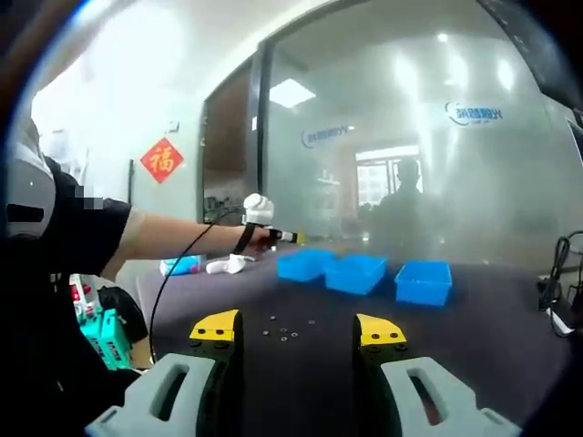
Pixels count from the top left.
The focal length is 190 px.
**Of the point at (169,212) and the point at (245,228), which is a longer way from the camera?
a: the point at (245,228)
b: the point at (169,212)**
b: the point at (169,212)

**Of the point at (310,331) and the point at (230,102), which is a longer way from the camera?
a: the point at (230,102)
b: the point at (310,331)**
a: the point at (230,102)

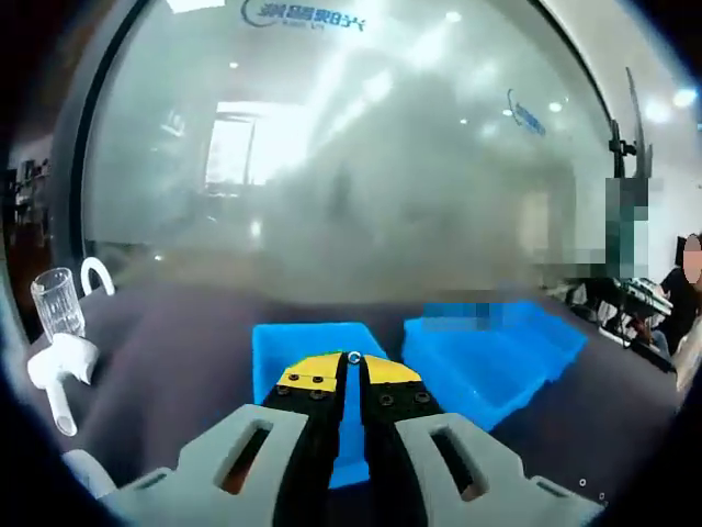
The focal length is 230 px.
**Of the point at (455,394) and the point at (310,170), which is a longer way from the camera?
a: the point at (310,170)
b: the point at (455,394)**
a: the point at (310,170)

**Of the point at (230,400) and the point at (443,163), which is a longer way from the camera?
a: the point at (443,163)
b: the point at (230,400)**
a: the point at (443,163)

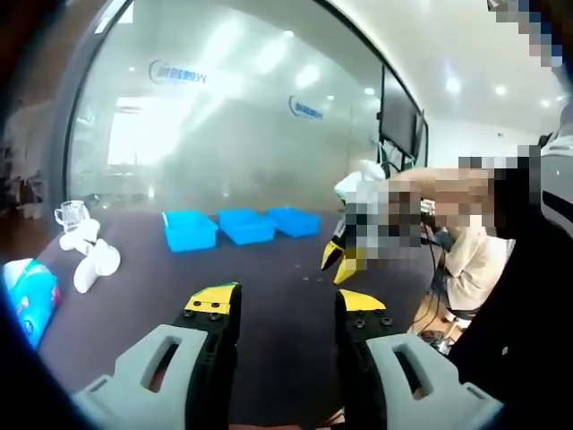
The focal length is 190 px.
**Of the point at (257,294) and the point at (235,142), which is a longer way from the camera?
a: the point at (235,142)
b: the point at (257,294)**
a: the point at (235,142)

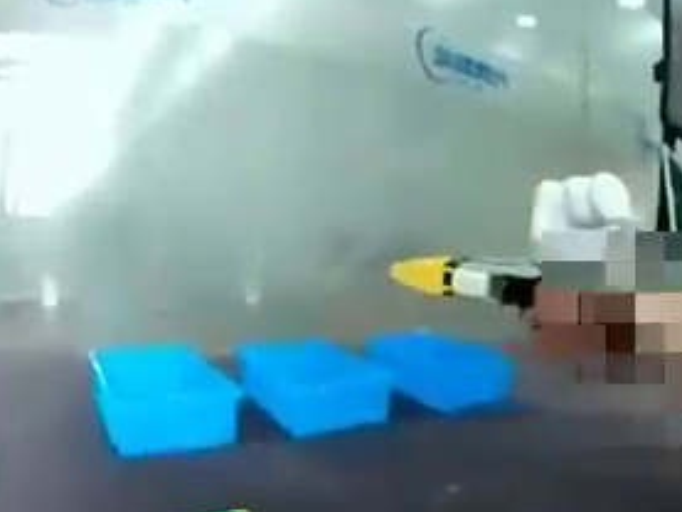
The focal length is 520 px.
**Of the point at (375,13) and the point at (469,276), which is a longer way from the camera?
a: the point at (469,276)
b: the point at (375,13)**
b: the point at (375,13)

